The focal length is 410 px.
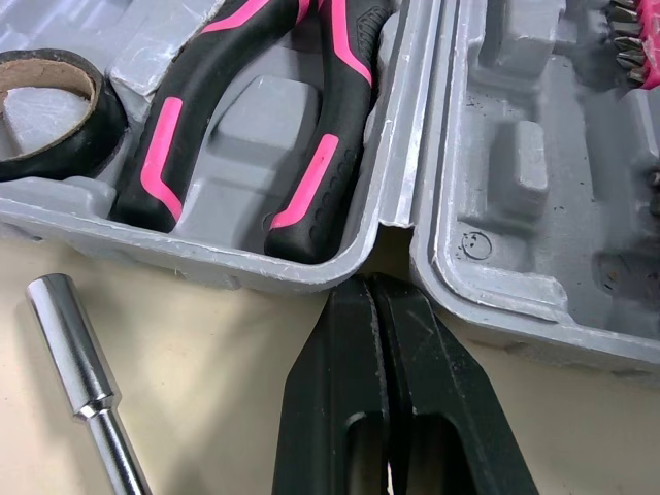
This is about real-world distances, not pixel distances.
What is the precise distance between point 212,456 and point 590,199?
0.115 metres

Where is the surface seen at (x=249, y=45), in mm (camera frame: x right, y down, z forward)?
(-23, -57, 111)

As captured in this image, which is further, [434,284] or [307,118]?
[307,118]

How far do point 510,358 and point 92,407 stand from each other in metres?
0.091

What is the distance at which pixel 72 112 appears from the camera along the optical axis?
102 millimetres

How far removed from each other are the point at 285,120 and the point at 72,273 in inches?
2.58

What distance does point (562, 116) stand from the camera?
0.124 metres

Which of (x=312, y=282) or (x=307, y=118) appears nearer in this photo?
(x=312, y=282)

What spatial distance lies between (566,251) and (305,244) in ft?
0.226

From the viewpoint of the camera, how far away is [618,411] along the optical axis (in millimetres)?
90

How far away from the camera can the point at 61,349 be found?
0.269ft

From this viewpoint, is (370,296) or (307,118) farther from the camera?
(307,118)

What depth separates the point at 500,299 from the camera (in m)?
0.078

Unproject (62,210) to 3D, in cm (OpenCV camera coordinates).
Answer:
(-5.6, -0.8, 8.2)

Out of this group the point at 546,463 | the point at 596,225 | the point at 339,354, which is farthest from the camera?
the point at 596,225

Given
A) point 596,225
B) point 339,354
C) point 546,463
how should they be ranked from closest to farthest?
point 339,354, point 546,463, point 596,225

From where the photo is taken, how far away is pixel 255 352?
92 mm

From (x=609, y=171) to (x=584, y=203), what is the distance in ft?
0.042

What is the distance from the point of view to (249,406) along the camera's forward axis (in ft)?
0.286

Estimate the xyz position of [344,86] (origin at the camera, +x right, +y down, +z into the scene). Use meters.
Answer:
(0.003, -0.043, 0.104)

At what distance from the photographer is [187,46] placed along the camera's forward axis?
0.350 feet

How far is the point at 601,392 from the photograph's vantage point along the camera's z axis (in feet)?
0.301
